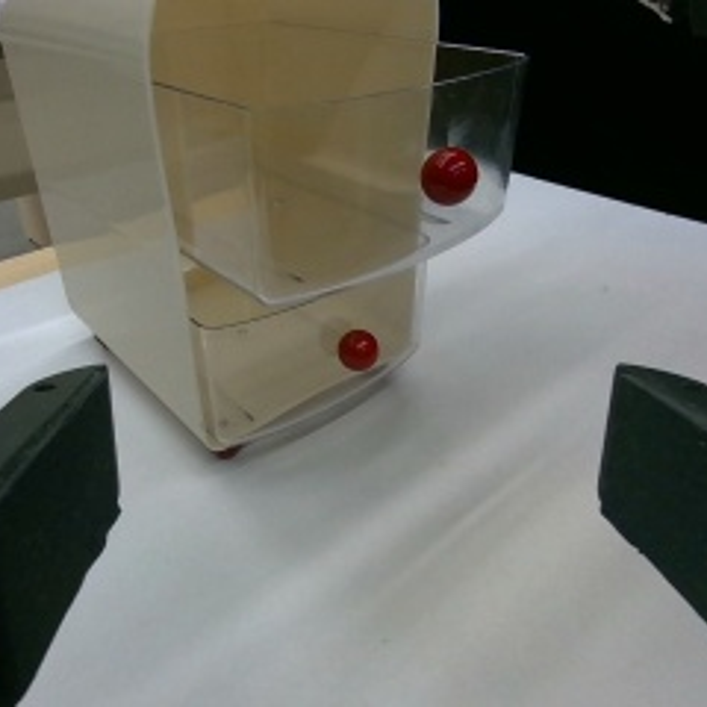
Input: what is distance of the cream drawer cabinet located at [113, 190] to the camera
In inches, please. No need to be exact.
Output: 10 inches from the camera.
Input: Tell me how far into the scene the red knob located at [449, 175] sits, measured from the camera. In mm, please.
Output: The red knob located at [449, 175] sits about 192 millimetres away.
